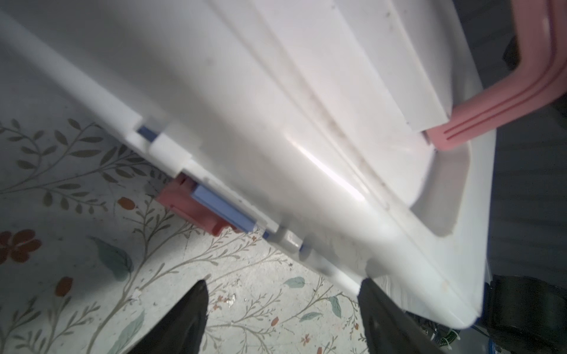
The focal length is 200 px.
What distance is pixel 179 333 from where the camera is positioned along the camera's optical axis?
0.069 meters

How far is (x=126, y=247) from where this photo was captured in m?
0.126

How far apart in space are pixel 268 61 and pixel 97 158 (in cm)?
13.6

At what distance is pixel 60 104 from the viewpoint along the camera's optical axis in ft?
0.371

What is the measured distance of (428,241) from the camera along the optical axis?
7.1cm

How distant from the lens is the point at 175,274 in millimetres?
140

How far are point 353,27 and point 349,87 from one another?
0.060 feet

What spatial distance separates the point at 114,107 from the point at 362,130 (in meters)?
0.083

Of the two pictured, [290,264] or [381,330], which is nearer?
[381,330]

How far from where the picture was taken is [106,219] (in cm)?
12.1

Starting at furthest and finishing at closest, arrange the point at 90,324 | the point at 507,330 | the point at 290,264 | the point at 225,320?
the point at 507,330 > the point at 290,264 > the point at 225,320 > the point at 90,324

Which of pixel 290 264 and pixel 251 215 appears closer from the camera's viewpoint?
pixel 251 215

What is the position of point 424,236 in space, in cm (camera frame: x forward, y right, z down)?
(7.0, 5.0, 2.0)

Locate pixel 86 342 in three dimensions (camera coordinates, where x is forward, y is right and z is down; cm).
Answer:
(11.4, -11.3, 8.8)

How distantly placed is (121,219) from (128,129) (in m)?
0.089

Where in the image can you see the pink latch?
(190, 208)

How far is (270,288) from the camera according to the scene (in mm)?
180

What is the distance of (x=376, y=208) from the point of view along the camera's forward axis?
0.057m
